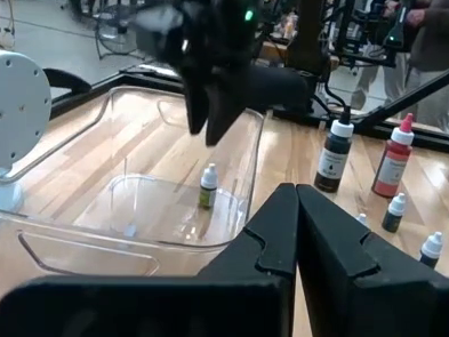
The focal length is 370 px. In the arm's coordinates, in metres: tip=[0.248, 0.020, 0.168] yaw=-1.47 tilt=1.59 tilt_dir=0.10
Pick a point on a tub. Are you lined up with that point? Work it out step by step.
Tub: at (104, 209)
Spot straight below the gripper: below the image
Gap right in the image ≈ -0.152 m
Gap up in the image ≈ 0.244 m
Image right, in the arm's axes = (cos(yaw), sin(yaw)) = (cos(-1.47), sin(-1.47)) = (0.101, -0.995)
Image up, in the arm's axes = (-sin(yaw), cos(yaw)) = (0.995, 0.101)
Move = gap right × image right + gap up × image up = -0.152 × (0.101, -0.995) + 0.244 × (0.995, 0.101) = (0.227, 0.176) m
Target = tip + move = (0.248, 0.020) + (0.227, 0.176) = (0.475, 0.196) m
Length of the move = √(0.227² + 0.176²) = 0.287 m
Lined up (within 0.02 m)? 0.287 ≥ 0.02, so no
